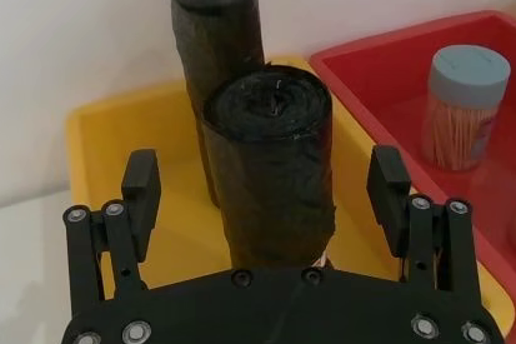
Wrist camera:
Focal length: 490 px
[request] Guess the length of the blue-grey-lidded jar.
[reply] roughly 3.7 inches
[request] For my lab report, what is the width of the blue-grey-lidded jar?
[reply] roughly 1.8 inches
